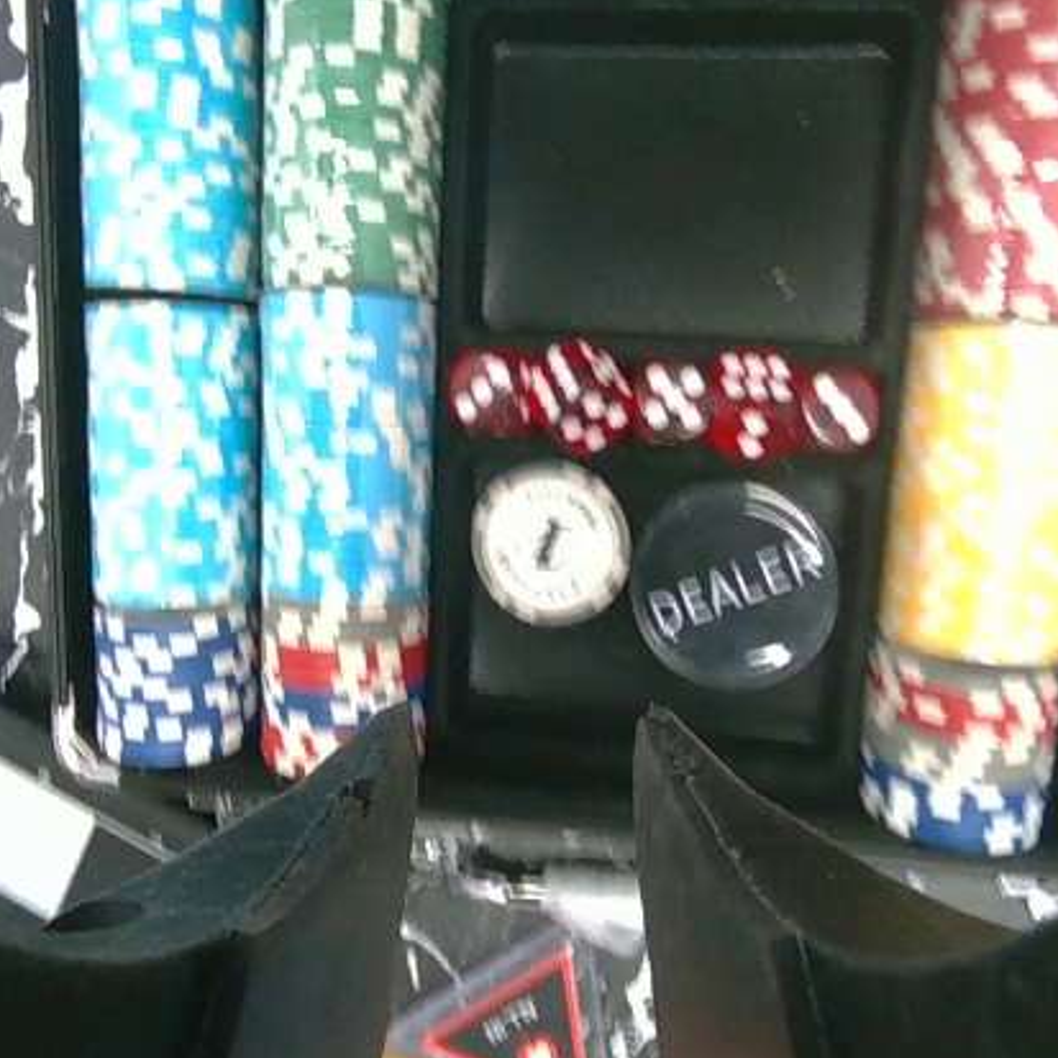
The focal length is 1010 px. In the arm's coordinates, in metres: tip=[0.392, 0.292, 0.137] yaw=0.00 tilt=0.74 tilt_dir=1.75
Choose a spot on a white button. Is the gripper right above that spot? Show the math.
White button: pixel (549, 541)
Going straight down, the gripper lands at: (593, 620)
Gap right in the picture ≈ -0.011 m
Gap up in the picture ≈ 0.020 m
Picture right, in the arm's axes = (cos(yaw), sin(yaw)) = (cos(0.00), sin(0.00)) = (1.000, 0.000)
Picture up, in the arm's axes = (-sin(yaw), cos(yaw)) = (0.000, 1.000)
Move = gap right × picture right + gap up × picture up = -0.011 × (1.000, 0.000) + 0.020 × (0.000, 1.000) = (-0.011, 0.020) m
Target = tip + move = (0.392, 0.292) + (-0.011, 0.020) = (0.381, 0.312) m
Distance to move = √((-0.011)² + 0.020²) = 0.023 m
Lined up (within 0.02 m)? 0.023 ≥ 0.02, so no
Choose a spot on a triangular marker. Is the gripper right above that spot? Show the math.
Triangular marker: pixel (534, 1038)
Going straight down, the gripper lands at: (593, 620)
Gap right in the picture ≈ -0.015 m
Gap up in the picture ≈ -0.120 m
Picture right, in the arm's axes = (cos(yaw), sin(yaw)) = (cos(0.00), sin(0.00)) = (1.000, 0.000)
Picture up, in the arm's axes = (-sin(yaw), cos(yaw)) = (0.000, 1.000)
Move = gap right × picture right + gap up × picture up = -0.015 × (1.000, 0.000) + (-0.120) × (0.000, 1.000) = (-0.015, -0.120) m
Target = tip + move = (0.392, 0.292) + (-0.015, -0.120) = (0.377, 0.172) m
Distance to move = √((-0.015)² + (-0.120)²) = 0.121 m
Lined up (within 0.02 m)? 0.121 ≥ 0.02, so no
